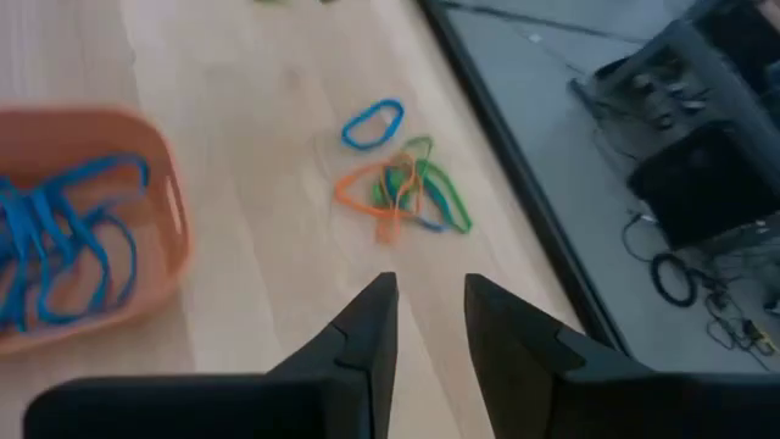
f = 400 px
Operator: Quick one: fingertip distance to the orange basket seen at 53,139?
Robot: Approximately 220 mm.
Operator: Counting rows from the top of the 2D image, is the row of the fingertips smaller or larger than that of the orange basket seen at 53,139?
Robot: Larger.
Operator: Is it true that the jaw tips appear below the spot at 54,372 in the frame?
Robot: No.
